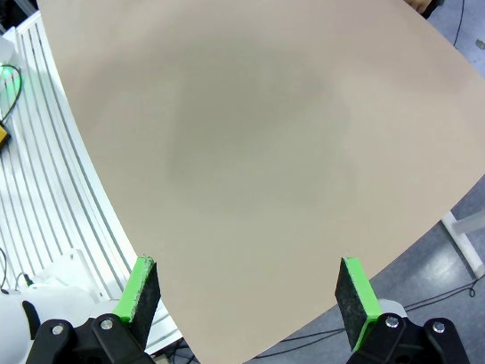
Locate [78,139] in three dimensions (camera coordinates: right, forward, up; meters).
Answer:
(-0.354, 0.631, 0.093)

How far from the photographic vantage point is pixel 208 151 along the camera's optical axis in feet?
1.390

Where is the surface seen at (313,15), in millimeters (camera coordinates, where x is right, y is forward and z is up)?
(118, 473, 274)

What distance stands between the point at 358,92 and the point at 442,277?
109.9 centimetres

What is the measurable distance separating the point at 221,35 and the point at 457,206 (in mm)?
1276

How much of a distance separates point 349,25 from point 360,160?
237mm

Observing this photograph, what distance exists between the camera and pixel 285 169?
15.94 inches

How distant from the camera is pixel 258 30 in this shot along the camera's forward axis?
47.5 cm

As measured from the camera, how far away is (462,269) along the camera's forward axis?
111.2cm

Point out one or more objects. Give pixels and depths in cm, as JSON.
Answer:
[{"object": "bare table", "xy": [262, 141], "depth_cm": 41.9}]

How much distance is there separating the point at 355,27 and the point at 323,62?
9.8 centimetres

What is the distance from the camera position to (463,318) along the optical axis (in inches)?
41.23

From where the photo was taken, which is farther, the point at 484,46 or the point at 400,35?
the point at 484,46

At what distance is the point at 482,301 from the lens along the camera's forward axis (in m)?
1.052

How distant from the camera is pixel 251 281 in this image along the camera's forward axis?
37.0 cm

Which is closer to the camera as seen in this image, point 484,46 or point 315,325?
point 315,325

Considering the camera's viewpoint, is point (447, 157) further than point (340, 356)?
No

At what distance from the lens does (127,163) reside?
1.422 ft
